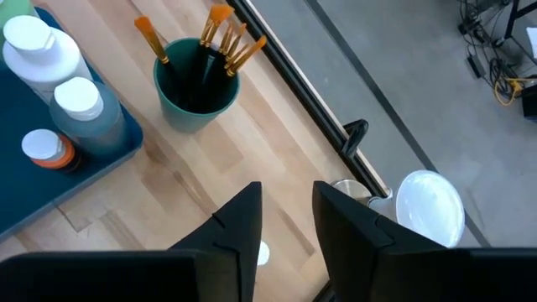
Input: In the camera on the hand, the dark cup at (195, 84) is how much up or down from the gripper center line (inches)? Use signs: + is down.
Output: -0.5
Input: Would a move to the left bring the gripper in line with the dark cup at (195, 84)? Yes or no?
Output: yes
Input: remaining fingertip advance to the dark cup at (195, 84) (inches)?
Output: 9.2
